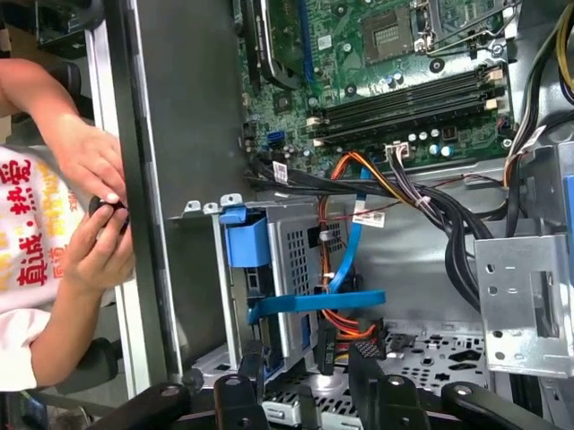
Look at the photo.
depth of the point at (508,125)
26.6 centimeters

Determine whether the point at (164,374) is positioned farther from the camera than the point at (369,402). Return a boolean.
true

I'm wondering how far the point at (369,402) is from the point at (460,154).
23.7 centimeters

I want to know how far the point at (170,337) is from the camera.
25.4 centimeters

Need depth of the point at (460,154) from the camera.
28.8 centimeters

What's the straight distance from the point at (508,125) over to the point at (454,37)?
8.5 centimeters

